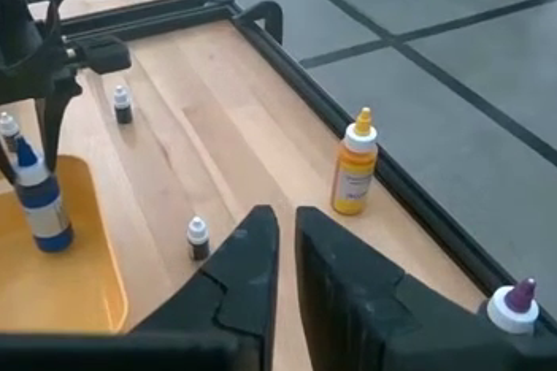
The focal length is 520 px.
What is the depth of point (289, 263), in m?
0.471
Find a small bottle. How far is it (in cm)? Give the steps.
Pixel: (38, 194)
Opposite edges: (21, 201), (58, 187)
Size in pixels = √((58 − 21)² + (201 − 187)²) = 40 px
True size ≈ 3.1 cm
Depth = focal length × true size ÷ size in pixels = 520 × 3.1 ÷ 40 = 40.3 cm
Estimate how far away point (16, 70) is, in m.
0.315
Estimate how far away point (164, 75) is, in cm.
71.0
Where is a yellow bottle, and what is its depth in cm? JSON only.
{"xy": [356, 154], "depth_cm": 46.5}
